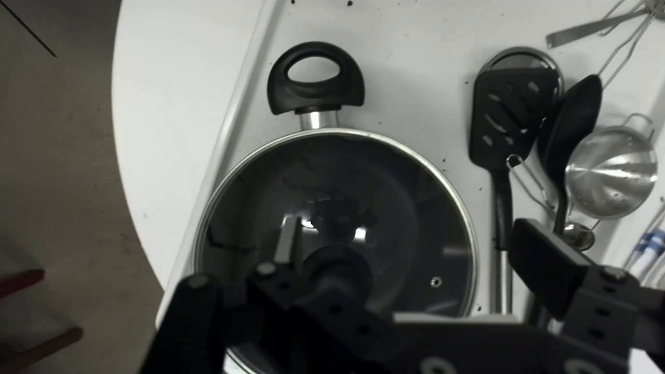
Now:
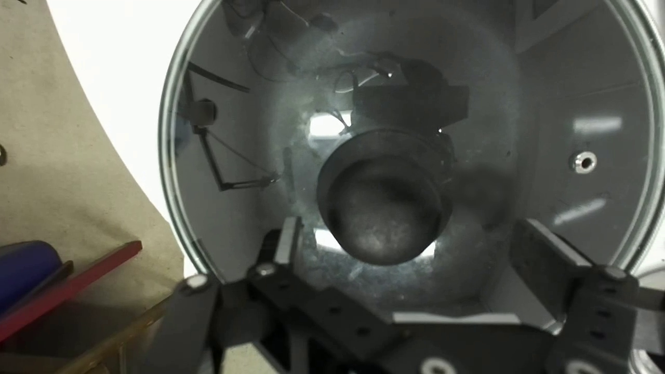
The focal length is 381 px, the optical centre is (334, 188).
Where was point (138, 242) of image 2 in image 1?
[40, 271]
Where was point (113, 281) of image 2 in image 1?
out of view
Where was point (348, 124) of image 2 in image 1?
[311, 223]
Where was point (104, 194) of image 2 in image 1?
[18, 214]
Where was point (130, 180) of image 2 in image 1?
[53, 206]
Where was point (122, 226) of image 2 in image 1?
[26, 252]
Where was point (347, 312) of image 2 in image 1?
on the gripper
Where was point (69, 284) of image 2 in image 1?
out of view
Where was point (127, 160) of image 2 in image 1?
[134, 211]
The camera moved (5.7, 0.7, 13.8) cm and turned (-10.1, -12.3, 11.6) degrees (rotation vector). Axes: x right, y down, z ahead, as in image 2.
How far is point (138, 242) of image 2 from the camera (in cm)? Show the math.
Match in image 1: (40, 271)
Lens distortion: small
Corrected for the turn = (40, 271) rotated by (10.1, 12.3, -11.6) degrees = (172, 238)
Disparity in x = 172 - 138 = 34 px
Pixels from centre = 172 - 334 = -162 px
Depth = (focal length * move right - pixels from centre * move ahead) / disparity = (381 * 5.7 - (-162) * 13.8) / 34 = (2171.7 - (-2235.6)) / 34 = 4407.3 / 34 = 129.6 cm
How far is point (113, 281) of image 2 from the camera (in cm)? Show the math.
Match in image 1: out of view, so can't triangulate
Depth by eye ≈ 137.1 cm
